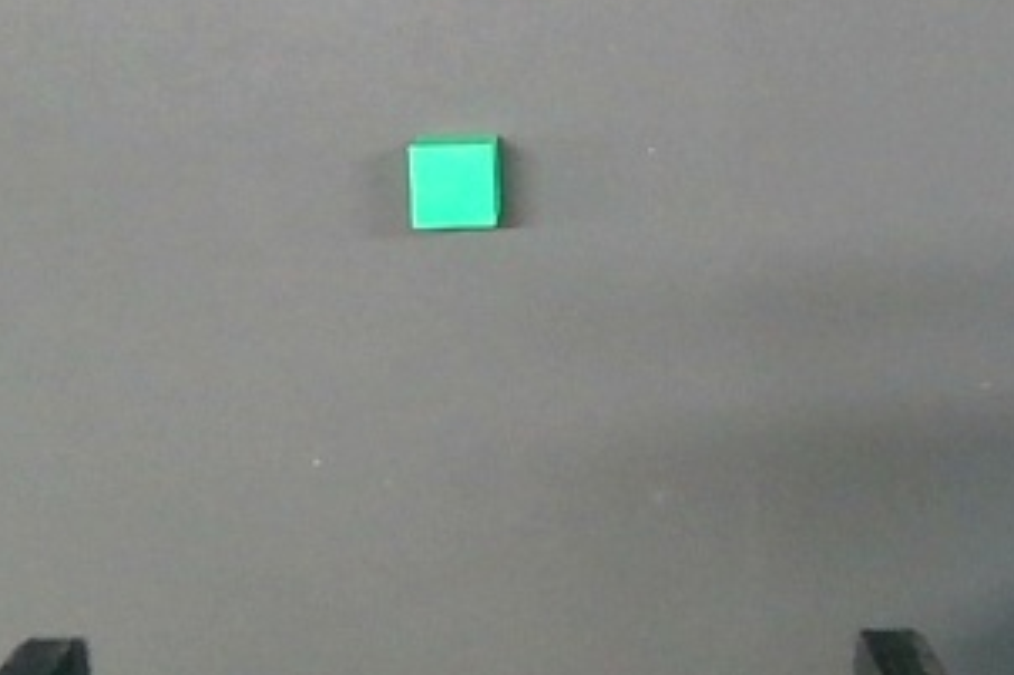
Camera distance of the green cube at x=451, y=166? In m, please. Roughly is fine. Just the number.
0.56
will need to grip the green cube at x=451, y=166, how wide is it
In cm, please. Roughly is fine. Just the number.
4
